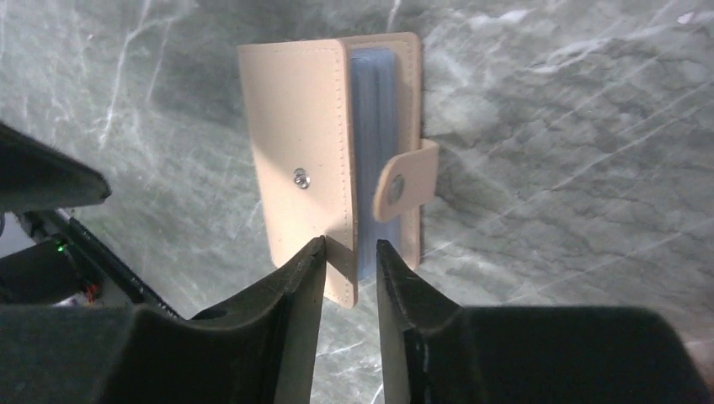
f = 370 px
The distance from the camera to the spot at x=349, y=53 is 11.6cm.
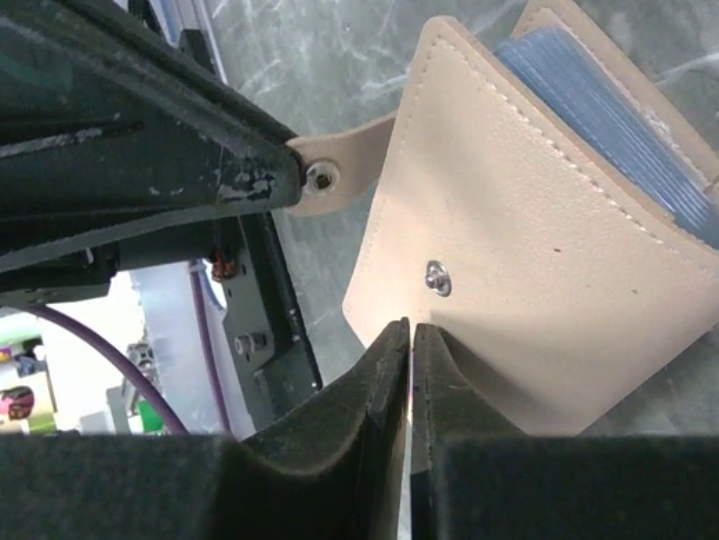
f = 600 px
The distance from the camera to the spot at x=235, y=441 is 3.8cm.
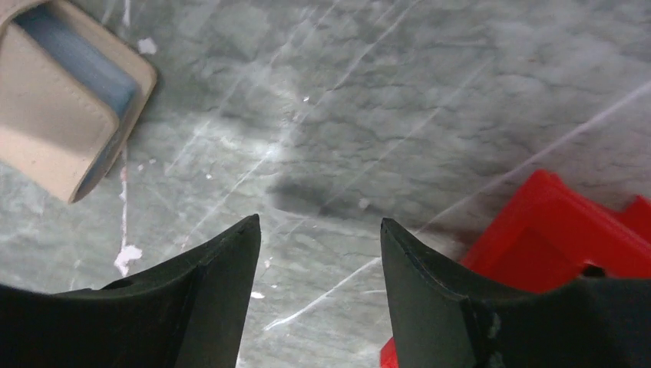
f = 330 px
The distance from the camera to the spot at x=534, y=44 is 11.0cm.
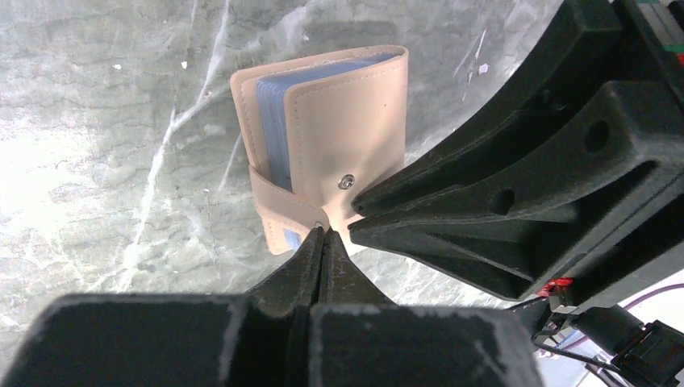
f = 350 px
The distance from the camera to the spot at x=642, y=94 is 7.7cm.
